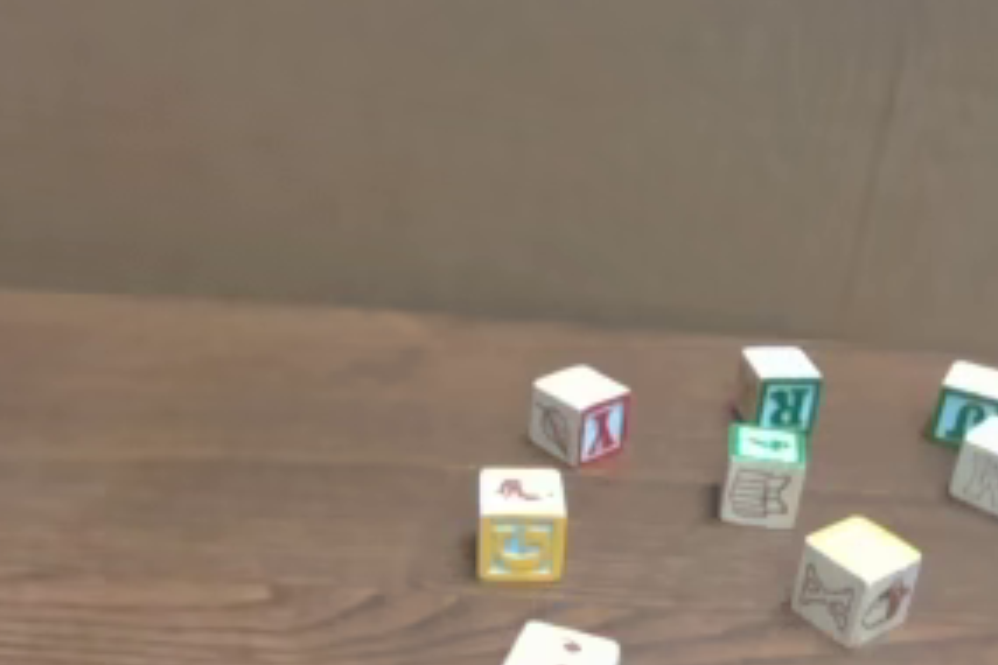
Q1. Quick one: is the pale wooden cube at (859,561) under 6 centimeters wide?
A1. Yep.

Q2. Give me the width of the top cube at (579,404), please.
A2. In reality, the top cube at (579,404) is 4.2 centimeters wide.

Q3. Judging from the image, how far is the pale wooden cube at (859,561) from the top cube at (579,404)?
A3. The estimated distance from the top cube at (579,404) to the pale wooden cube at (859,561) is 14.2 centimeters.

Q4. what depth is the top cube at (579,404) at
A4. The top cube at (579,404) sits 47.4 centimeters from the camera.

